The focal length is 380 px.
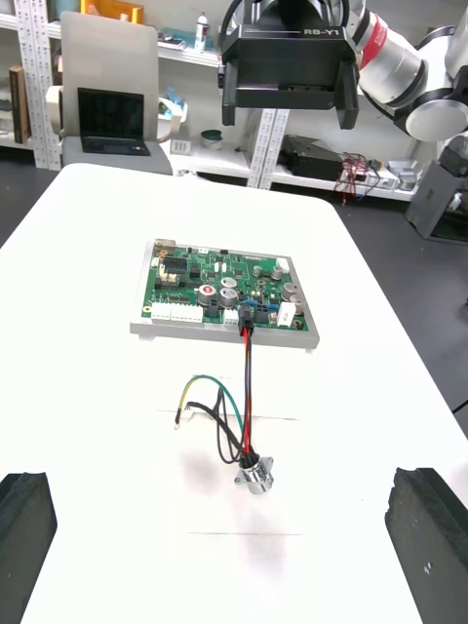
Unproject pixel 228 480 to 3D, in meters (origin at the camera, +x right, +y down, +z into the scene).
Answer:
(-0.002, 0.188, 0.423)

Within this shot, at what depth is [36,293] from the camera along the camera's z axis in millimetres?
595

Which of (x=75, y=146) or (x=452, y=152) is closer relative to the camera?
(x=75, y=146)

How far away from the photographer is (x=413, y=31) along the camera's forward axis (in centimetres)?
247.4

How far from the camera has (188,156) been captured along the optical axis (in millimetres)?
2565

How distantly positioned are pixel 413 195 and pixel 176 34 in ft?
6.248

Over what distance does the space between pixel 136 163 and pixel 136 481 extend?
149.6cm

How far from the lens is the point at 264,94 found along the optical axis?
359 mm

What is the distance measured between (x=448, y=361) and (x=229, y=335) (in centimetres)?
174.4

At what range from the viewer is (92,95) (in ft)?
5.495

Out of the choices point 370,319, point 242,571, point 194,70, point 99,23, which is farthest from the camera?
point 194,70

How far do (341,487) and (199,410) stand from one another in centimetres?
19.0

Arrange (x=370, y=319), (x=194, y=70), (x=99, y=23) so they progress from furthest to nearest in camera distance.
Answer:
1. (x=194, y=70)
2. (x=99, y=23)
3. (x=370, y=319)

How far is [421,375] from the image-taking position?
2.016ft

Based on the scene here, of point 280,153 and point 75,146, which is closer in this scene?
point 75,146

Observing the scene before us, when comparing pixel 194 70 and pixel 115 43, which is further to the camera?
pixel 194 70

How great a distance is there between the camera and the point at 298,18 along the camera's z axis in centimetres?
33.3

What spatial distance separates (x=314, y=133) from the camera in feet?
9.029

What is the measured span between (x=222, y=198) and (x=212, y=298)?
2.215 feet

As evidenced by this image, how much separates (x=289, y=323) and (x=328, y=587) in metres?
0.258

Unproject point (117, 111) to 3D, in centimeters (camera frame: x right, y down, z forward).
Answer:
(-51.9, -91.4, 173.9)

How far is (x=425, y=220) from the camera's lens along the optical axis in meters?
2.644

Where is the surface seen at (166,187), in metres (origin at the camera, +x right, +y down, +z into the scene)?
(-0.171, -0.326, 1.012)
